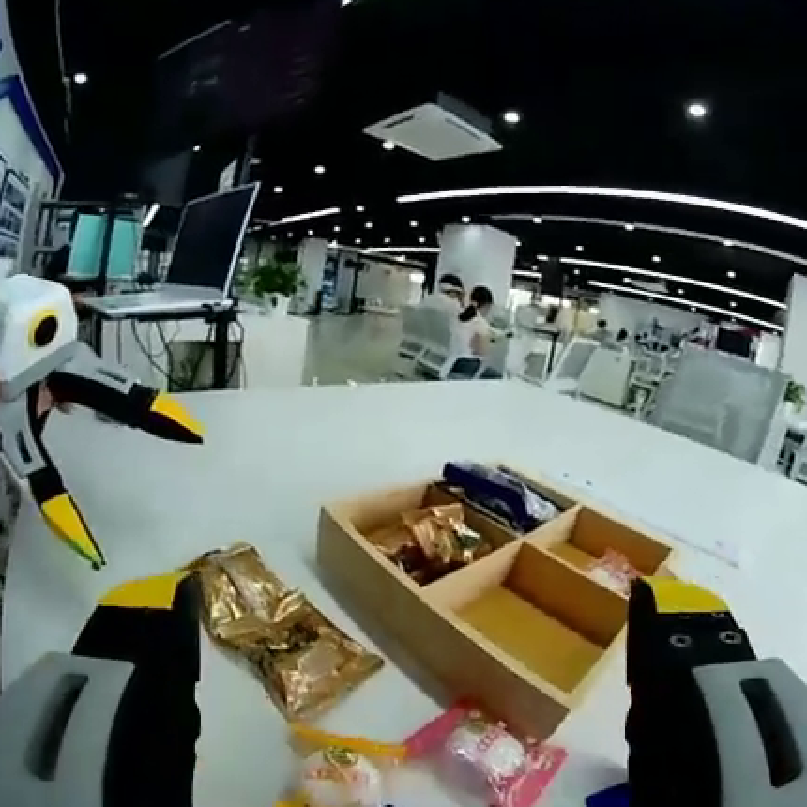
Query: If the arm must grab whichever item is horizontally nearer the left edge of the image, which does it take, the gold packets @ (269, 627) or the pink sweet?
Result: the gold packets
Query: Viewed from the camera, which direction does the gold packets @ (269, 627) move if it trades places with the pink sweet: left or right?
Result: right
Query: If a second camera were placed far out along the first camera's view direction, facing back at it, which object would it see as closer, the blue packet @ (498, 492) or the gold packets @ (269, 627)?
Result: the blue packet
